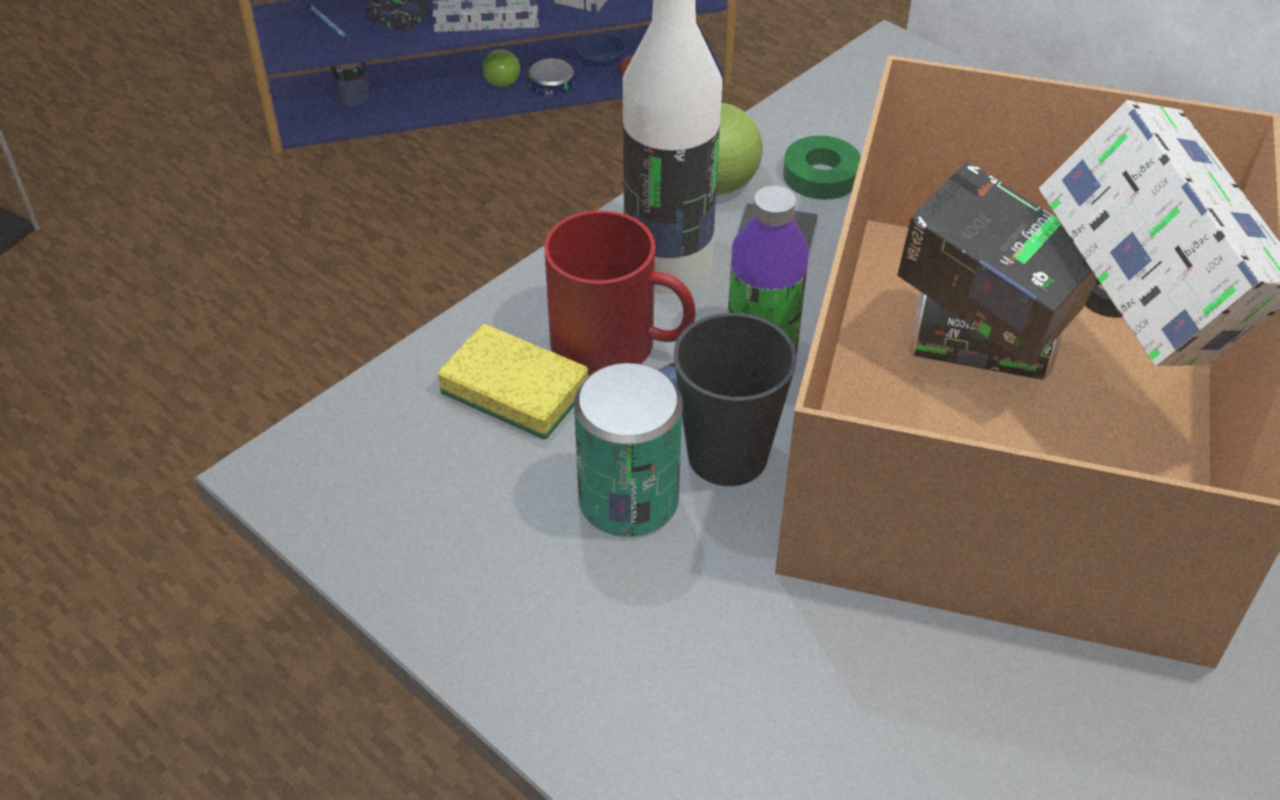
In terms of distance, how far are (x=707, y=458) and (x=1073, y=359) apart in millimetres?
327

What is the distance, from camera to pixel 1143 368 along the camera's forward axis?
3.761ft

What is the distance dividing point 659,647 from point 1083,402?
401mm

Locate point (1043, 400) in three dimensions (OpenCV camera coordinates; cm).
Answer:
(31.5, 0.0, 112.2)

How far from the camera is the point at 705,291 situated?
3.972 ft

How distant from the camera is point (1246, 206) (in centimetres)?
95.8

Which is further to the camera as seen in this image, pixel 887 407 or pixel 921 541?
pixel 887 407

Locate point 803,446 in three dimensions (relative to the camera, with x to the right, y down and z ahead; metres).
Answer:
(0.103, 0.029, 0.909)

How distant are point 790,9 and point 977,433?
2.012 meters

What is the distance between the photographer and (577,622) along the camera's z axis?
0.983 meters

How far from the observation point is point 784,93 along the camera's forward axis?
55.31 inches

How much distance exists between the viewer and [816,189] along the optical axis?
4.220 ft

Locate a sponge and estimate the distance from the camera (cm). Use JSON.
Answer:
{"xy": [512, 381], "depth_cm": 110.4}

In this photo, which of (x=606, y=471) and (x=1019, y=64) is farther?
(x=1019, y=64)

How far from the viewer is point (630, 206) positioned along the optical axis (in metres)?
1.162

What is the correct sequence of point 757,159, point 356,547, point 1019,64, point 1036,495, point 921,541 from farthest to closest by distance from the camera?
point 1019,64, point 757,159, point 356,547, point 921,541, point 1036,495

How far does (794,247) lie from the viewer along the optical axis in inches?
41.84

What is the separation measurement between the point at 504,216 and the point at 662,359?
138.2 centimetres
